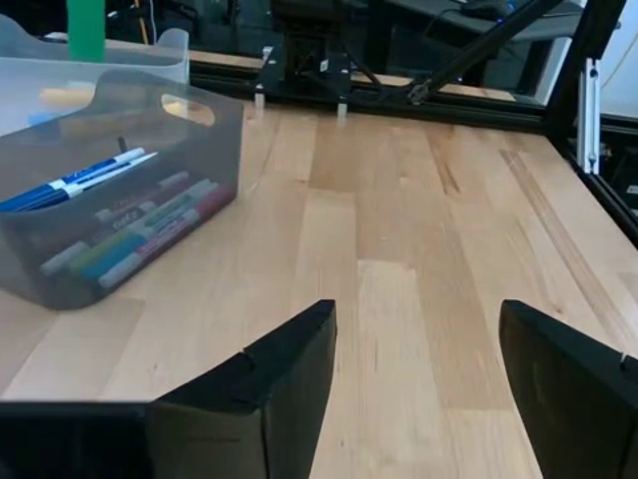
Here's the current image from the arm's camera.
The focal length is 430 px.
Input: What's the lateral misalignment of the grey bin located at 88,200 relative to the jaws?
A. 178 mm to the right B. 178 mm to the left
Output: B
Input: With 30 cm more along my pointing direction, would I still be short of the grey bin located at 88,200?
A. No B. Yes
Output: A
